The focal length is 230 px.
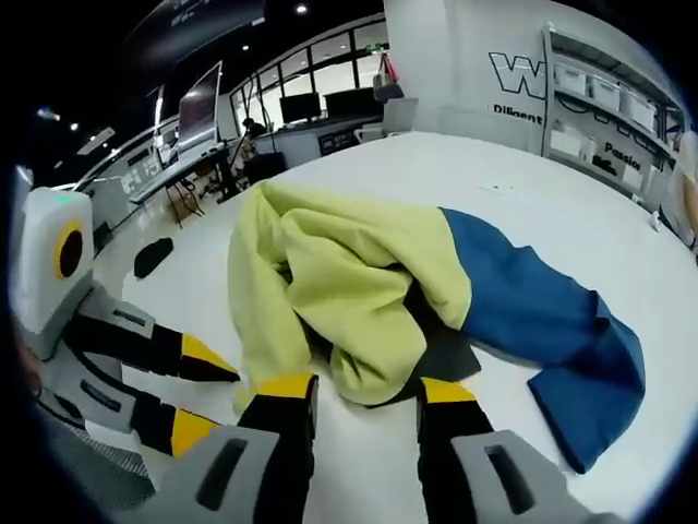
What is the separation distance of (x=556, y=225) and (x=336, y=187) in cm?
37.5

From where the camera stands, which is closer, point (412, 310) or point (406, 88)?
point (412, 310)

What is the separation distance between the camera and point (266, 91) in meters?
3.64

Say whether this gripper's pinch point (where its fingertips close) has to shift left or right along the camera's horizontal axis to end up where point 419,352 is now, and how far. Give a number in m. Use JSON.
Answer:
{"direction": "right", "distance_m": 0.018}

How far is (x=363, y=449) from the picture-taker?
102 mm

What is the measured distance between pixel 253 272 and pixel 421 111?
2.63 m

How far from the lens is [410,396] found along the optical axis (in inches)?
4.78

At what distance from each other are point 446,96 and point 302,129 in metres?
1.53

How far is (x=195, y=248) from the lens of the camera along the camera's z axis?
301 millimetres

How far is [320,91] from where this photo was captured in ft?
10.15

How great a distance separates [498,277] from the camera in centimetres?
17.9

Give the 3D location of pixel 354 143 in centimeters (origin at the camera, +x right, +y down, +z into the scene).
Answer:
(-7.8, -131.7, 208.1)

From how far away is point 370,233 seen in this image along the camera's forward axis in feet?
0.44

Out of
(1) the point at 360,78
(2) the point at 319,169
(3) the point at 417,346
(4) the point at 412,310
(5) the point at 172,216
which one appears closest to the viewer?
(3) the point at 417,346

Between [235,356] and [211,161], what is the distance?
558 millimetres

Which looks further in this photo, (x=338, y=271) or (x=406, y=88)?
(x=406, y=88)

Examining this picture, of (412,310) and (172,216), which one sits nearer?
(412,310)

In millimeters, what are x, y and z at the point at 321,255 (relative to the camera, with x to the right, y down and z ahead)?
(-23, -9, 129)

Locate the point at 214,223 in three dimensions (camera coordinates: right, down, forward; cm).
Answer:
(-27.9, -9.3, 36.1)

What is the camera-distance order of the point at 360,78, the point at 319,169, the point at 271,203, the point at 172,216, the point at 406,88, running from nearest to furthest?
the point at 271,203
the point at 319,169
the point at 406,88
the point at 360,78
the point at 172,216

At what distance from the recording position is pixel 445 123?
87.1cm

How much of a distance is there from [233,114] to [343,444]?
21.978 feet

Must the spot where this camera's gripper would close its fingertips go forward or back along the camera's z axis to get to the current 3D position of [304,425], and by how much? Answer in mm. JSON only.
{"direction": "back", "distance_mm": 62}

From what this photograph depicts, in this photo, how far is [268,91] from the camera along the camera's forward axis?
361.8 centimetres

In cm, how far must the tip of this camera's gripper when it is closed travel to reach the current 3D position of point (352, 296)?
4.5

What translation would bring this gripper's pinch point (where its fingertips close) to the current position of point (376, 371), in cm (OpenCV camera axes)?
(-0.4, -0.5, -1.9)

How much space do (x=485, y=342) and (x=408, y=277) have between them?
74mm
